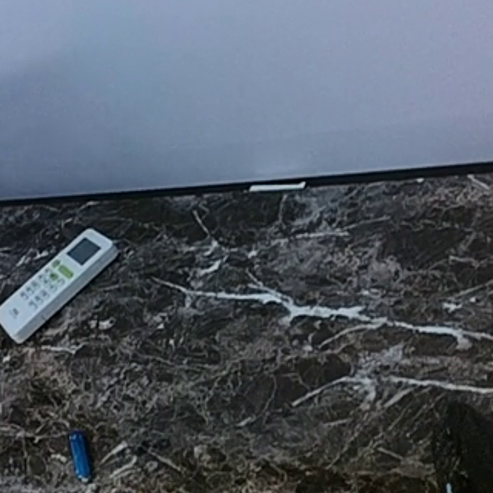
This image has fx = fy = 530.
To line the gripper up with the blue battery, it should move 9.7 cm to the left and 24.6 cm down.
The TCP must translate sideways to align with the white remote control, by 16.2 cm to the left.
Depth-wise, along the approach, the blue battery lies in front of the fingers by 16.9 cm.
